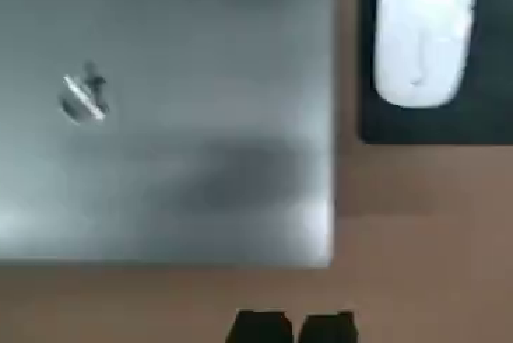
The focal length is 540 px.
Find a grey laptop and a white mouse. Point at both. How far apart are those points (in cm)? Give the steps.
Grey laptop: at (108, 90), depth: about 32.6 cm
White mouse: at (427, 34), depth: about 33.7 cm
Difference in the image plane: about 19.8 cm
Depth difference = 33.7 - 32.6 = 1.1 cm
Distance = sqrt(difference in the image plane^2 + depth difference^2) = sqrt(19.8^2 + 1.1^2) = 19.8 cm
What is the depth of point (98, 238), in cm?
33.4
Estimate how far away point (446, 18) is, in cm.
33.2
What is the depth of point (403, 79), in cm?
35.2
